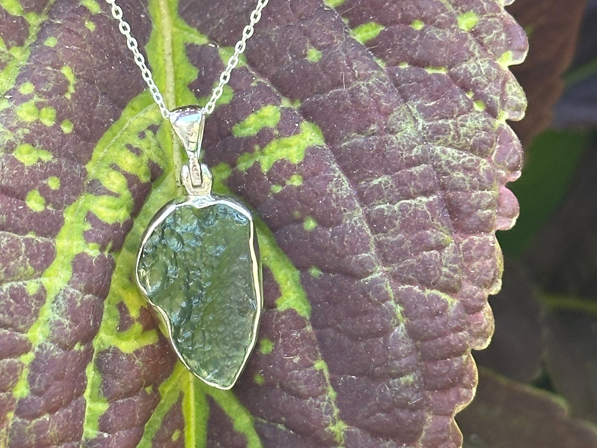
Does the silver bezel setting at (256, 274) fit in 0.03 m of space side to side?

Yes

Please tell me the depth of the silver bail loop at (192, 147) as seen from the camera. [meters]

The camera sees the silver bail loop at (192, 147) at a depth of 0.152 m.

For my lab report, what is the width of the moldavite pendant at (204, 269) (meters)?

The breadth of the moldavite pendant at (204, 269) is about 0.013 m.

How long is the moldavite pendant at (204, 269) from one end to the other (meters)?

The real-world length of the moldavite pendant at (204, 269) comes to approximately 0.030 m.

Calculate the distance from the silver bail loop at (192, 147) to the moldavite pendant at (204, 269). [meters]

The estimated distance from the moldavite pendant at (204, 269) to the silver bail loop at (192, 147) is 0.014 m.

